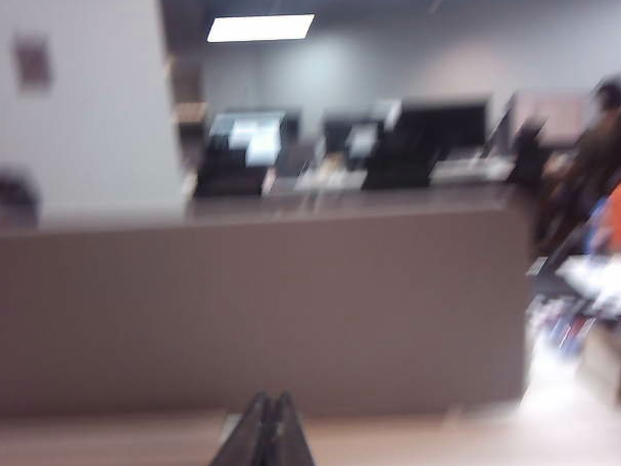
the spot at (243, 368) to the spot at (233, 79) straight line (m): 4.10
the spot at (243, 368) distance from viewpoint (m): 0.63
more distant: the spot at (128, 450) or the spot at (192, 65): spot at (192, 65)
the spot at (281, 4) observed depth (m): 4.17
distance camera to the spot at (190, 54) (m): 4.33
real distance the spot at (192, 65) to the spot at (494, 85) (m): 2.75
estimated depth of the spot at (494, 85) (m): 4.13
